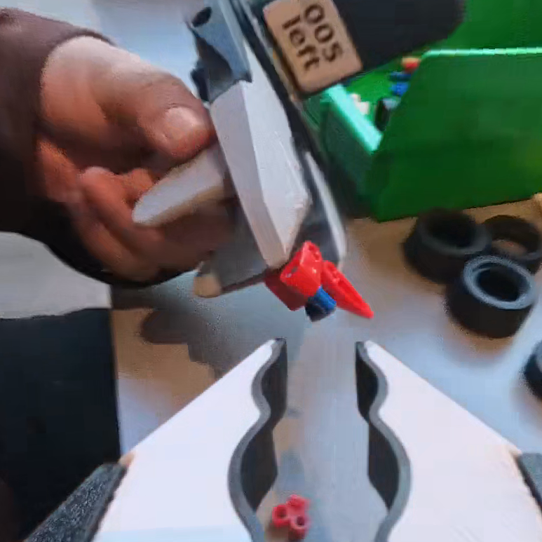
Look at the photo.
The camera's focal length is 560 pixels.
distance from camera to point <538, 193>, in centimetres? It's 38.6 cm away.
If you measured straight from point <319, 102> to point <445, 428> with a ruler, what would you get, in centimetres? It's about 30.4 cm.
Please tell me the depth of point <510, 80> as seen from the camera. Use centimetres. I'd say 31.2 cm.
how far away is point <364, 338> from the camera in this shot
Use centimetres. Approximately 28.8 cm.
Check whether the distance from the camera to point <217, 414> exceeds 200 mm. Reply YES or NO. NO
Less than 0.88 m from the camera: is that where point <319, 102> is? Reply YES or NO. YES
